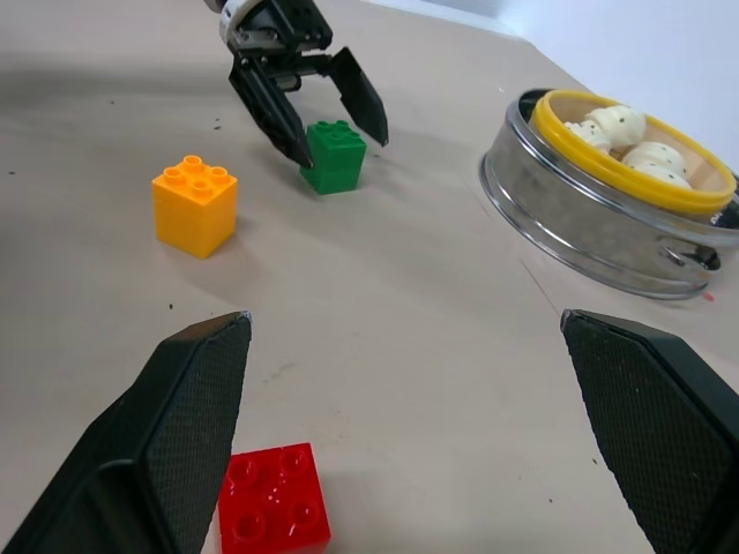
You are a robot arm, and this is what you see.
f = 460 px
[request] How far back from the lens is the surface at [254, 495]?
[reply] Roughly 5.6 in.
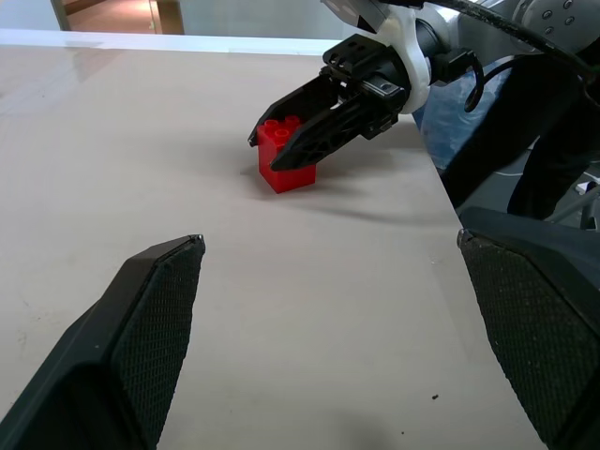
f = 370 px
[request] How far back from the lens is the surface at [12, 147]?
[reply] Roughly 11.5 in.
